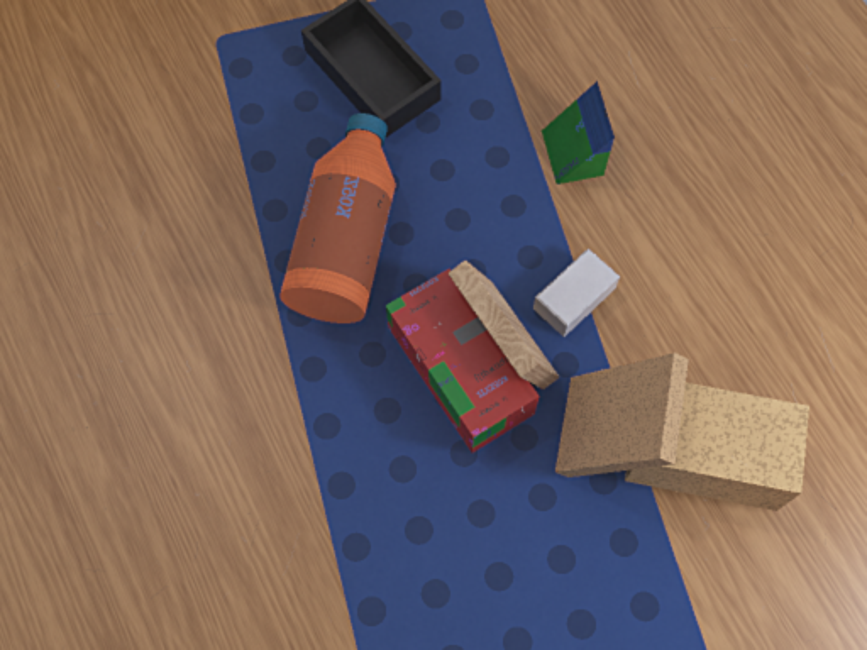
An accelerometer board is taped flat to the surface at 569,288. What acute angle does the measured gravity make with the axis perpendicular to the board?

about 0 degrees

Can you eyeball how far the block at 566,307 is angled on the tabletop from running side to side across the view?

about 44 degrees

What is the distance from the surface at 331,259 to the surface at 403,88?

about 19.1 cm

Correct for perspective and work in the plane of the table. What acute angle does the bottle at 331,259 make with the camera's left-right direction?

about 79 degrees

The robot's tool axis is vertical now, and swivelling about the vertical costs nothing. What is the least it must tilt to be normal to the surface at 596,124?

about 57 degrees

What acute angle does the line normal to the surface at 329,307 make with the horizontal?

about 0 degrees

